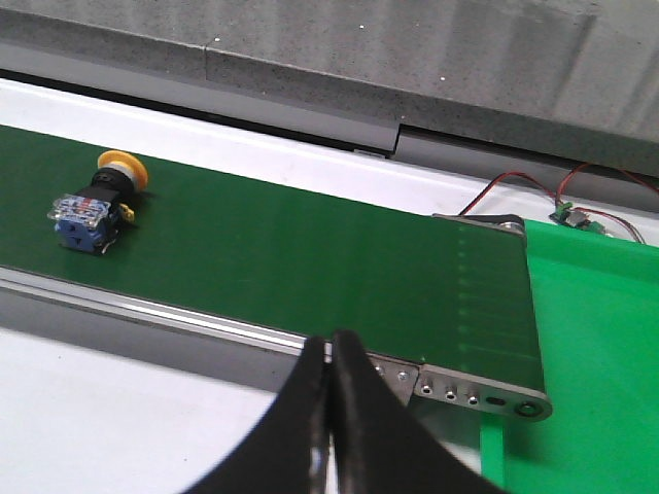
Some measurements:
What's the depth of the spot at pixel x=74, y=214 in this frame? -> I'd estimate 325mm.
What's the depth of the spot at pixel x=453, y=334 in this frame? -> I'd estimate 324mm.
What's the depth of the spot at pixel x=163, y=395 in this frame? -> I'd estimate 344mm.
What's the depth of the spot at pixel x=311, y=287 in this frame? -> I'd estimate 343mm.
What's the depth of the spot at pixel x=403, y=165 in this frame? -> I'd estimate 572mm.
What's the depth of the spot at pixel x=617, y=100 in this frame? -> I'd estimate 542mm.
